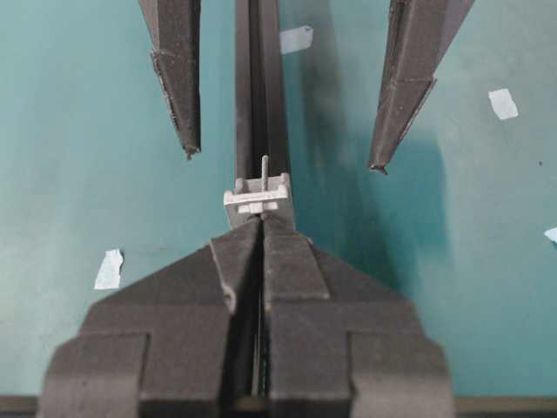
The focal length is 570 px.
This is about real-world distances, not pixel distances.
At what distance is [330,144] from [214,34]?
104 mm

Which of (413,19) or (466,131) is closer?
(413,19)

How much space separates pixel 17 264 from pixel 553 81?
254 mm

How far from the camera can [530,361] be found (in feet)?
0.63

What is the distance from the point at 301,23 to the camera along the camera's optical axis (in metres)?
0.31

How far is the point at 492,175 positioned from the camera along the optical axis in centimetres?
23.7

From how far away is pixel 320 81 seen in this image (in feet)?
0.92

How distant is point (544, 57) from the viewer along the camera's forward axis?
0.895 feet

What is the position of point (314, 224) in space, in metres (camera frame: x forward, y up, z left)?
(0.234, -0.003, -0.016)

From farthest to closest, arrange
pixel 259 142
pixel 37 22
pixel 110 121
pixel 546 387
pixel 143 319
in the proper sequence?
pixel 37 22
pixel 110 121
pixel 259 142
pixel 546 387
pixel 143 319

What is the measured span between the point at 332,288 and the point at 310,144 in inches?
6.81

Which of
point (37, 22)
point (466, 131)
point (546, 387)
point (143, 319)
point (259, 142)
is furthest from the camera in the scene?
point (37, 22)

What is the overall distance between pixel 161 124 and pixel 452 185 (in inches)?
5.51

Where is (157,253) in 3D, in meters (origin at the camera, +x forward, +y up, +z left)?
(0.235, -0.015, 0.049)

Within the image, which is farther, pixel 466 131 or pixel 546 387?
pixel 466 131

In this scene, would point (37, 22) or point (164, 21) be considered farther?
point (37, 22)

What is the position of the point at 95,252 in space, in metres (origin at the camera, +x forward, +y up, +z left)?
(0.239, -0.015, 0.076)

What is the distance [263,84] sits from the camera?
237 millimetres

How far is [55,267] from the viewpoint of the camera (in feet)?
0.78

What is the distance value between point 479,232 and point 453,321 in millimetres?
41

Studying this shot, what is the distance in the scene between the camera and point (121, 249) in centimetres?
23.8

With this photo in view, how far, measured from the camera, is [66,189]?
0.26 meters

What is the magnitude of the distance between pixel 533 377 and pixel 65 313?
0.569 ft
